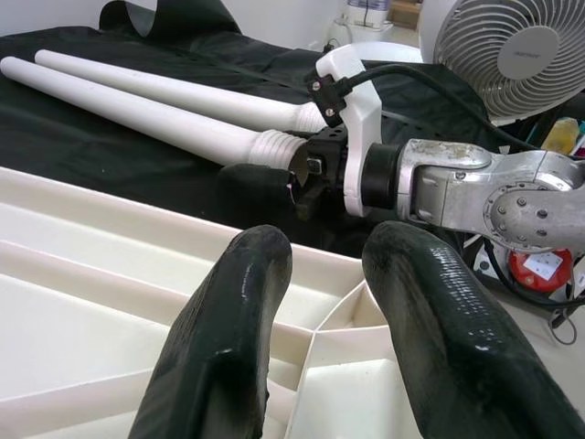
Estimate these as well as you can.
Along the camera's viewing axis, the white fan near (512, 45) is 19.1 inches out.
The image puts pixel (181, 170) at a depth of 13.6 inches.
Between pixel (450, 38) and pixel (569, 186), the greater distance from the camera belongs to pixel (450, 38).
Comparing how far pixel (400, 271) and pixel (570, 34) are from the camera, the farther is pixel (570, 34).
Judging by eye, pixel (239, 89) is 20.0 inches from the camera.
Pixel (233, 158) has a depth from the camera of 12.4 inches.
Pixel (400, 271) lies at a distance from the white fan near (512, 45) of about 21.5 inches.
